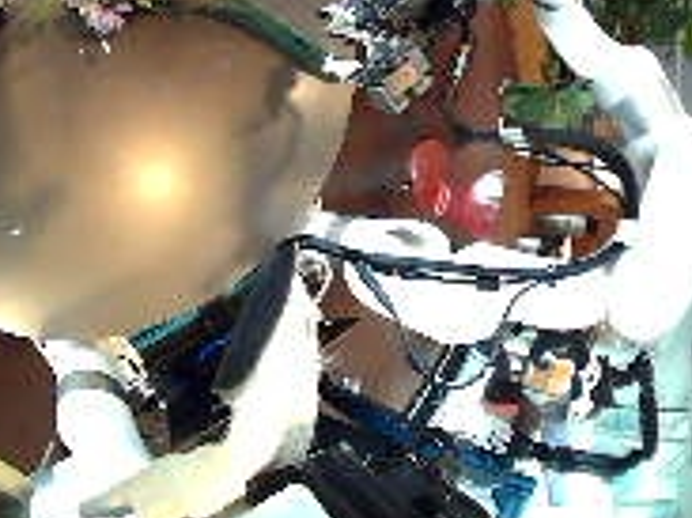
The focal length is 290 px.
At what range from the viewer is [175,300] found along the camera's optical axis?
0.379 metres

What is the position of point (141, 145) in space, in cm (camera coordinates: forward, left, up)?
(29.1, 25.9, 12.5)

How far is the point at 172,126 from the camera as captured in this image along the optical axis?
0.310 metres

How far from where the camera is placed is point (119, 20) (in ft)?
0.596

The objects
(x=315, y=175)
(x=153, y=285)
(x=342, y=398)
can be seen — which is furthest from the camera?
(x=342, y=398)

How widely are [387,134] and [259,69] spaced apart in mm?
1601

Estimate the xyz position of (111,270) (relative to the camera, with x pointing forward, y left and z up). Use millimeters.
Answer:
(305, 293, -33)

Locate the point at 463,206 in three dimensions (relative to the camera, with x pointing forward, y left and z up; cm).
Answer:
(151.3, -65.7, 27.3)

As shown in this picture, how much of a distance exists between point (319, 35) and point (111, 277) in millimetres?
525

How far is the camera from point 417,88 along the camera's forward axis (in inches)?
11.58

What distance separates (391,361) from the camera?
8.300ft

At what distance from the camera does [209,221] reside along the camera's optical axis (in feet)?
1.273

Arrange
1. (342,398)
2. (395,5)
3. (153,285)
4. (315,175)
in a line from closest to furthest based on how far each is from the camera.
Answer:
(395,5)
(153,285)
(315,175)
(342,398)

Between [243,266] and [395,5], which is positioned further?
[243,266]

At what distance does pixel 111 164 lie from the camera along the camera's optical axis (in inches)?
10.71

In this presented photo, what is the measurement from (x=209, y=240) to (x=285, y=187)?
0.152m

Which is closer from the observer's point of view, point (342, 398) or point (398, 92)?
point (398, 92)

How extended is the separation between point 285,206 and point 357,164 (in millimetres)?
1291

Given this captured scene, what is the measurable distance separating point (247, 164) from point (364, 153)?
1413 mm

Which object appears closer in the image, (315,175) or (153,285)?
(153,285)

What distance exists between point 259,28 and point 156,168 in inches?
10.03

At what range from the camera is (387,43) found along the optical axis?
0.312 meters

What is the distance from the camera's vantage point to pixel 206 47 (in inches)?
11.83
